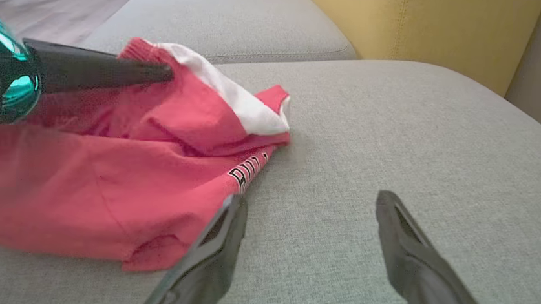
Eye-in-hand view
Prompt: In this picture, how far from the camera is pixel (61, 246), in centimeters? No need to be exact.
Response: 17

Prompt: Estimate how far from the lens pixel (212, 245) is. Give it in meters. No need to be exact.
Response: 0.09

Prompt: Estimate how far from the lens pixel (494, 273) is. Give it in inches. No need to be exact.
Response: 7

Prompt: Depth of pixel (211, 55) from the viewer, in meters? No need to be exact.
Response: 0.60

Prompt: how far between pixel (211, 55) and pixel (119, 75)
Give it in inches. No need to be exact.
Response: 16

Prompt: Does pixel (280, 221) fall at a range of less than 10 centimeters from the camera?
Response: No.

